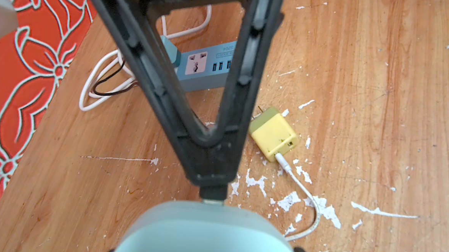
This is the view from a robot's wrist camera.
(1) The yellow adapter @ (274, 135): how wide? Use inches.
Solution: roughly 1.6 in
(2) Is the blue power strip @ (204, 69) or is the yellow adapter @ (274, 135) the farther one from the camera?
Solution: I'd go with the blue power strip.
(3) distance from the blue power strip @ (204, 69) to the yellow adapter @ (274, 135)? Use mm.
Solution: Roughly 141 mm in a straight line.
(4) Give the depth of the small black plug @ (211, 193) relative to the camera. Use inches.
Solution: Maybe 3.4 in.
